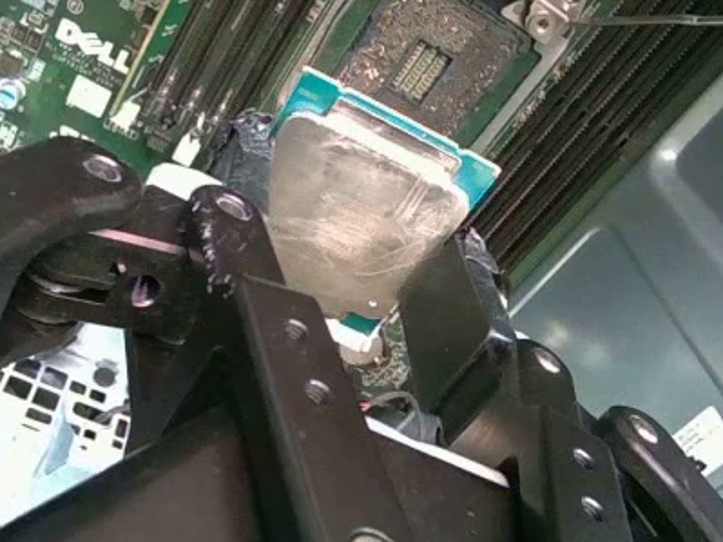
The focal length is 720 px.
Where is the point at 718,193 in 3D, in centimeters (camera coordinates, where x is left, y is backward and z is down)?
(-11.6, -24.4, -2.6)

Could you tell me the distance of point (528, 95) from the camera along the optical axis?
25.7 centimetres

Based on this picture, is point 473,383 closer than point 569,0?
Yes

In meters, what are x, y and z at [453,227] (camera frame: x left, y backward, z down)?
(-0.019, -0.149, -0.009)

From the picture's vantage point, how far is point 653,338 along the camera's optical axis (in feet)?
0.776

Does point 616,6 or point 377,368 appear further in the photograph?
point 377,368

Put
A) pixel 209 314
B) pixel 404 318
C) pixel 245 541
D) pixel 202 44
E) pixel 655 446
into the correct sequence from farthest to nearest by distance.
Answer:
1. pixel 202 44
2. pixel 404 318
3. pixel 655 446
4. pixel 209 314
5. pixel 245 541

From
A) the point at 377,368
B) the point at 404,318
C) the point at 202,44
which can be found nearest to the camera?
the point at 404,318

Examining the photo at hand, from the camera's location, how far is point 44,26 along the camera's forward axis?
230 mm

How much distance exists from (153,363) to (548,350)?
66 millimetres

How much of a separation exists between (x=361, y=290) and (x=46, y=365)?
8.81 inches

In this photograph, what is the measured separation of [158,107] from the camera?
9.55 inches

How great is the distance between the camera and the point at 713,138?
25.7 centimetres

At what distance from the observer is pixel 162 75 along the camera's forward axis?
0.238 meters

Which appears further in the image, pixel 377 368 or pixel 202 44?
pixel 377 368

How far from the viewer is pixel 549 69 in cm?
25.2

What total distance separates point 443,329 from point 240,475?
74mm

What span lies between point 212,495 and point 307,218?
8.4cm

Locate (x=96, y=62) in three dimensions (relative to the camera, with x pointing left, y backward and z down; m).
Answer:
(0.091, -0.239, -0.072)

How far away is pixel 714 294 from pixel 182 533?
0.202m

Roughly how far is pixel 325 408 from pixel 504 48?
0.197 metres

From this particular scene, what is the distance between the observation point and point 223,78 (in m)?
0.243

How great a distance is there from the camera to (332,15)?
0.769 feet
